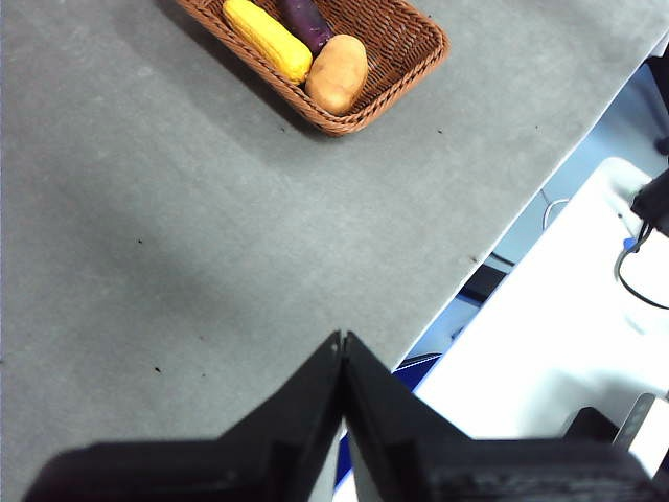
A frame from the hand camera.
Query: How much is the width of the tan potato? Reply in plain English.
Result: Looks like 56 mm.
Query: Give an estimate of the distance between the yellow corn located at <252, 23> and the tan potato located at <338, 73>. Reply in plain English.
Result: My estimate is 106 mm.
